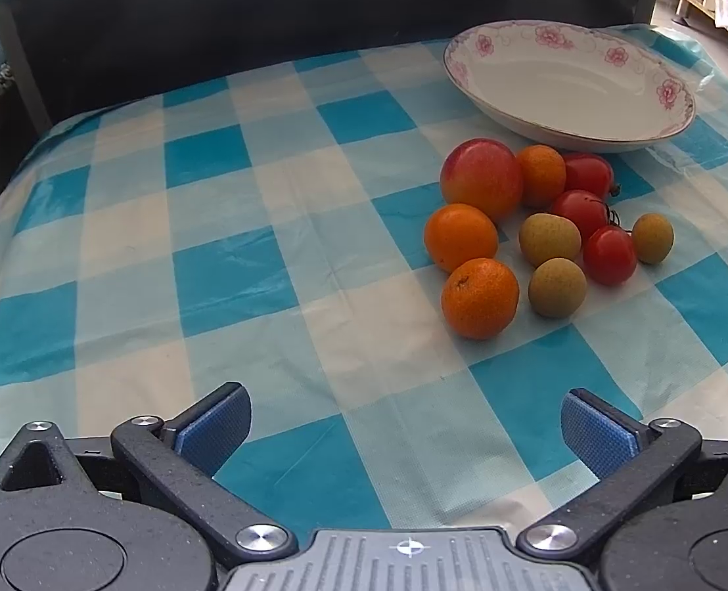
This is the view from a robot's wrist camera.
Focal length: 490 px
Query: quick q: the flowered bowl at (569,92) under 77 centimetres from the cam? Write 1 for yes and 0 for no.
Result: 1
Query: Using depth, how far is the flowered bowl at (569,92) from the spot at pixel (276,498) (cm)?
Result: About 33.3 centimetres
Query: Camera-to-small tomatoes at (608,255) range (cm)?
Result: About 21.4 centimetres
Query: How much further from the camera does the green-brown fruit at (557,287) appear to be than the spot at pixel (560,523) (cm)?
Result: About 14.3 centimetres
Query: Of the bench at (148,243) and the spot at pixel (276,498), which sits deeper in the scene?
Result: The bench at (148,243)
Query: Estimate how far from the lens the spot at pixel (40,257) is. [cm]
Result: About 24.8 centimetres
